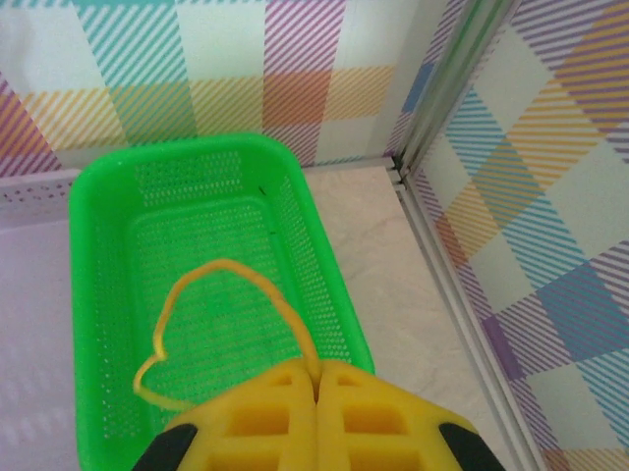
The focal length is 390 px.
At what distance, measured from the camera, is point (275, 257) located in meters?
0.519

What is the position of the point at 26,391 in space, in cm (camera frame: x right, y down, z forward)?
(-30.3, 16.5, 40.9)

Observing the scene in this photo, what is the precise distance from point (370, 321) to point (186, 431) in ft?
1.501

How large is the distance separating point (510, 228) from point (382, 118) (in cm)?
24.3

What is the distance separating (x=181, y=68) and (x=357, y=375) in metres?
0.431

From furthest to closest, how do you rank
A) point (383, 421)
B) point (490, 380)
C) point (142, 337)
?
point (490, 380) > point (142, 337) > point (383, 421)

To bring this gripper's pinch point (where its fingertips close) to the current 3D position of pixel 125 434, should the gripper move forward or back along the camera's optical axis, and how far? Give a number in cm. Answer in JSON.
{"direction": "forward", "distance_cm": 26.6}

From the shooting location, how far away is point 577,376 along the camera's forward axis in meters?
0.428

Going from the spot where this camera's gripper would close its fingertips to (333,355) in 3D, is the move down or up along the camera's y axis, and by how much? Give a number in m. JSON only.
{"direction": "down", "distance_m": 0.096}

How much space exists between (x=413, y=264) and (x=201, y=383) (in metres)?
0.321

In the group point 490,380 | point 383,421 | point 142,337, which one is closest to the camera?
point 383,421

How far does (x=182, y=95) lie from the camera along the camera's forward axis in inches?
17.90

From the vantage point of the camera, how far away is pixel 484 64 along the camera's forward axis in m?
0.483

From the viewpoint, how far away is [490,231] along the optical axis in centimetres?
52.4

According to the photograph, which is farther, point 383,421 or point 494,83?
point 494,83

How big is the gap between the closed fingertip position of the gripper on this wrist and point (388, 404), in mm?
26

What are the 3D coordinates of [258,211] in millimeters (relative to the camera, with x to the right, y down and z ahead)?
(-72, -36, 550)

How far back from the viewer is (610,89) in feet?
1.138

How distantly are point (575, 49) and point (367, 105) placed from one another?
0.253 metres

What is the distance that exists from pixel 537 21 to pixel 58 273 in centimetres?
61.8

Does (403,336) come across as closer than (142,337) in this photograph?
No

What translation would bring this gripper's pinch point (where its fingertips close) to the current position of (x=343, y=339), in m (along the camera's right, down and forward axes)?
(0.033, 0.071, 0.308)

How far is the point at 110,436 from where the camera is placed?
1.101 ft

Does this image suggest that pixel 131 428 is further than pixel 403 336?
No

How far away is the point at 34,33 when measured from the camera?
1.161ft

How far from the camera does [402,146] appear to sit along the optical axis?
25.60 inches

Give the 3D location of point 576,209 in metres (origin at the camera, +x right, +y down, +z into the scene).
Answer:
(0.277, -0.029, 0.398)
